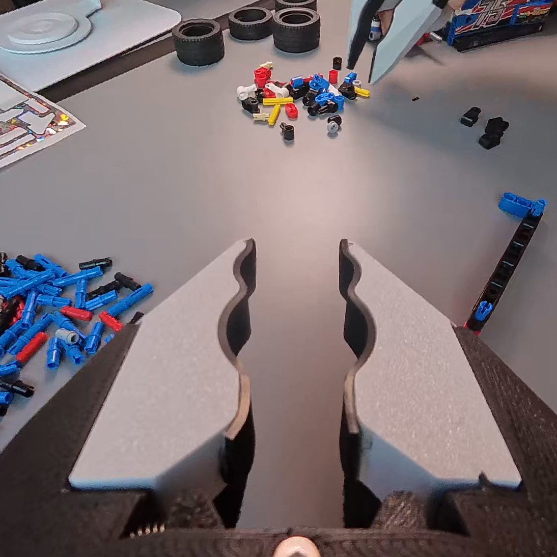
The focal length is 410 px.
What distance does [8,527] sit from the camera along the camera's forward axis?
59mm

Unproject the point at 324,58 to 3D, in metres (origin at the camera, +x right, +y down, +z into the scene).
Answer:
(0.043, -0.197, 0.368)

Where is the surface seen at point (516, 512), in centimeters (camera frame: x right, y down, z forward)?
(3.5, 3.4, 5.7)

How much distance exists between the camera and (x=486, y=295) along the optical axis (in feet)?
0.61

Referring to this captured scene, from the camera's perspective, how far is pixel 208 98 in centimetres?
33.5

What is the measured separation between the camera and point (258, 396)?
0.589 feet

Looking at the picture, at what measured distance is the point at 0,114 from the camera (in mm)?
324

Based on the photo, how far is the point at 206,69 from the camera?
36.3cm

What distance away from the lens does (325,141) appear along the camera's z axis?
29.2cm

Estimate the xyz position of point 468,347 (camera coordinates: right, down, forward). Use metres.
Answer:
(0.042, 0.015, 0.087)

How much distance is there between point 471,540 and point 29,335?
20.4cm

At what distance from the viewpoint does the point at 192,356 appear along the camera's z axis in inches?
3.42

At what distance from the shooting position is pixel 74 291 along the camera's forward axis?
0.22m
